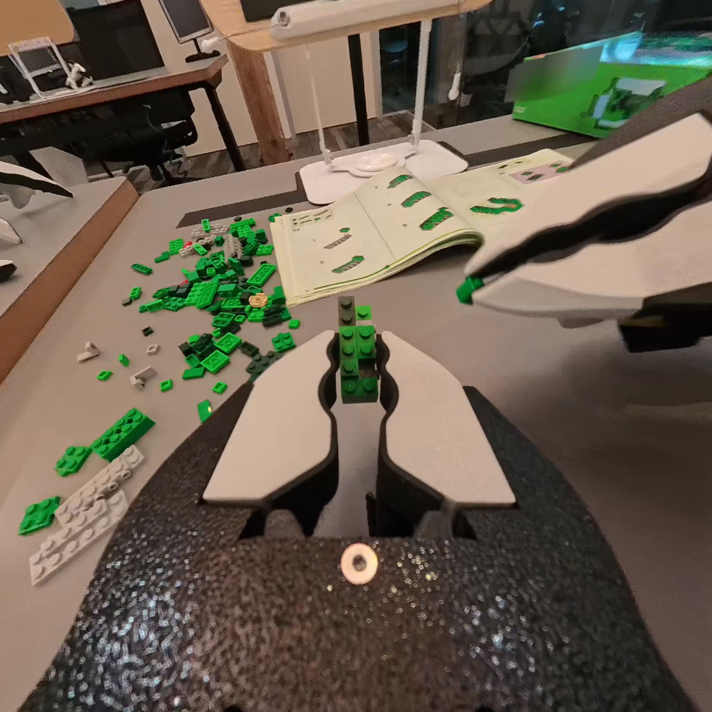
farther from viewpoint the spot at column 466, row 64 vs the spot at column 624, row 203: the spot at column 466, row 64
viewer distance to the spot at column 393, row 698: 3.7cm
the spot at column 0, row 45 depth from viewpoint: 112.1cm
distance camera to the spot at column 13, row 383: 25.0cm
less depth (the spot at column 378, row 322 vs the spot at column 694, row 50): the spot at column 378, row 322
